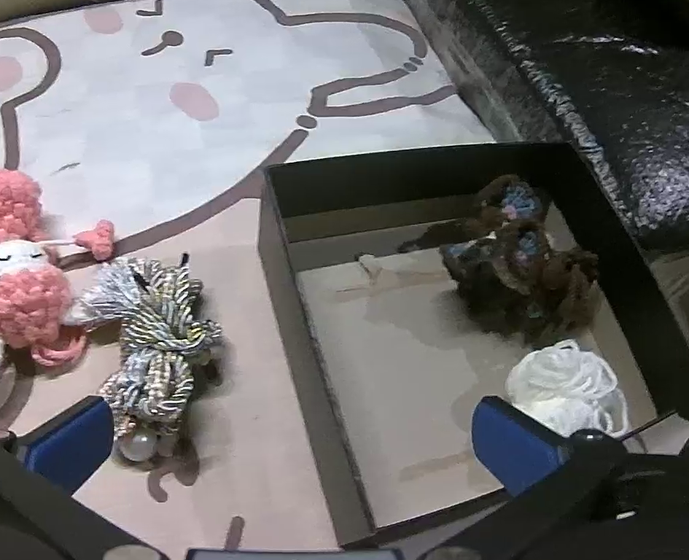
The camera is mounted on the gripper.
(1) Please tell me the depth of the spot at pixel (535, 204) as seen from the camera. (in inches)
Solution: 11.5 in
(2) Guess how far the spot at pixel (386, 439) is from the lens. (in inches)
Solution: 10.7 in
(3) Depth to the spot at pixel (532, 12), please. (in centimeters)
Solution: 36.4 cm
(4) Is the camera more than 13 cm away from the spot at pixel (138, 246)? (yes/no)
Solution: Yes
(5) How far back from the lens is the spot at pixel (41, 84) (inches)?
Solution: 13.9 in
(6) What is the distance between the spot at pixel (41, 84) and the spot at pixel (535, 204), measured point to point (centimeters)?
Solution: 36.0 cm
